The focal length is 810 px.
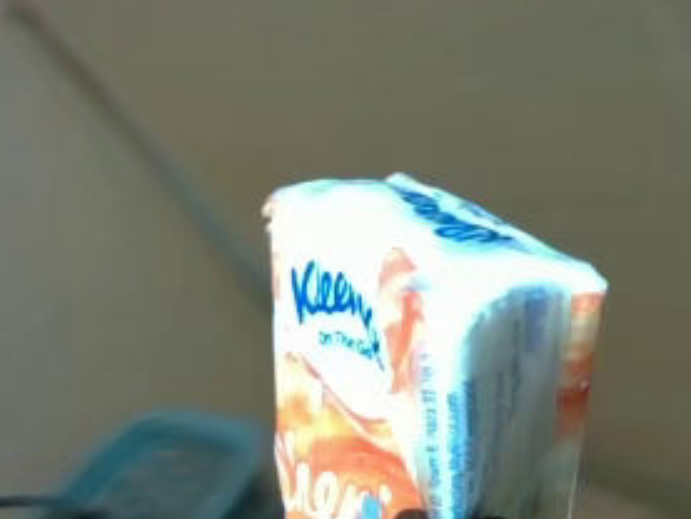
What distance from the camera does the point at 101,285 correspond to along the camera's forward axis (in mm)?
948

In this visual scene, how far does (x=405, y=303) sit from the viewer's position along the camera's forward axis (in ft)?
0.312

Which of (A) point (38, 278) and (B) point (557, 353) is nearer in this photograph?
(B) point (557, 353)

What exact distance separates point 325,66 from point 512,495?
0.486 m

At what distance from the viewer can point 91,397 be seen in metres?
0.936

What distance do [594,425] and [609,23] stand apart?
15.45 inches

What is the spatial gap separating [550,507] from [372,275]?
0.124ft

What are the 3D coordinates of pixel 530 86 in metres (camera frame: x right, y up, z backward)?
(0.103, 0.096, -0.437)

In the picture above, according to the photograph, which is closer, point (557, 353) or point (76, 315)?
point (557, 353)

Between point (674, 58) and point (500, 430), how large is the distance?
12.79 inches

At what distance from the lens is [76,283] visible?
0.934 meters

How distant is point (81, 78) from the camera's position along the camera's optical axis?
2.783 ft

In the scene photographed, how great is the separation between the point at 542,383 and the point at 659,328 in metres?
0.456

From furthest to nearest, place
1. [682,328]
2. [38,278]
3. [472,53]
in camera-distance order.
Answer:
[38,278] > [682,328] > [472,53]

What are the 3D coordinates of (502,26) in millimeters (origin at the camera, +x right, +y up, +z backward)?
(84, 123, -419)

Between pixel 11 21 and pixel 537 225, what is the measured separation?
65.2 centimetres

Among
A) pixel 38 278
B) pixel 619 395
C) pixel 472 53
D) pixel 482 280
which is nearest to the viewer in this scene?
pixel 482 280

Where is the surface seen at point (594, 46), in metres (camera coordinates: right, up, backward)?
(0.124, 0.106, -0.387)

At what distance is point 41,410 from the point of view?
90.9 cm

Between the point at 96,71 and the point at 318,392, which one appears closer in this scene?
the point at 318,392

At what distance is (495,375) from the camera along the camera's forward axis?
8.9 centimetres

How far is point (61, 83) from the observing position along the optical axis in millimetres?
920

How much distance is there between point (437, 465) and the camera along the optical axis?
0.087 m
